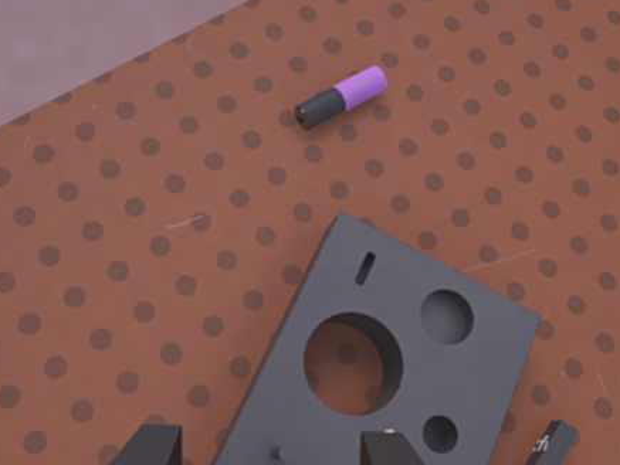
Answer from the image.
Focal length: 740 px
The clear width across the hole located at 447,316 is 26 millimeters.
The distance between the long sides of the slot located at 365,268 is 5 millimeters.
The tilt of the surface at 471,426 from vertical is 90°.
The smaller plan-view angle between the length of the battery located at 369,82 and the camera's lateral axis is 33°.
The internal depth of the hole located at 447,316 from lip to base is 10 millimeters.
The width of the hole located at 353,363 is 45 millimeters.
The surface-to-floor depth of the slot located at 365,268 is 10 millimeters.
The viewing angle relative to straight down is 20°.
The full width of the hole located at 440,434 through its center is 16 millimeters.
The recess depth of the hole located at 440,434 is 16 millimeters.
